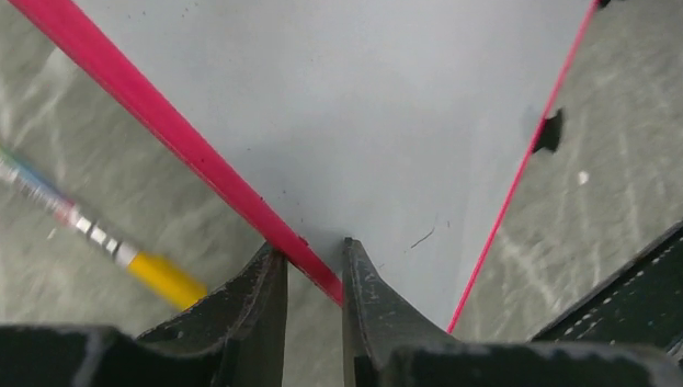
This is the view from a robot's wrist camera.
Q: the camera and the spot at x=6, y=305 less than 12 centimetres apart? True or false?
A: False
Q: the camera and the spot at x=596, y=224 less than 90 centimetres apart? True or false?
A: True
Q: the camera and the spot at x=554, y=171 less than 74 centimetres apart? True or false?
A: True
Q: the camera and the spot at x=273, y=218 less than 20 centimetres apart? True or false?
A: True
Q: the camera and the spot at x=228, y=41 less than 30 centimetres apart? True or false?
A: True
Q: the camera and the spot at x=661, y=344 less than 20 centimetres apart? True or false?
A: False
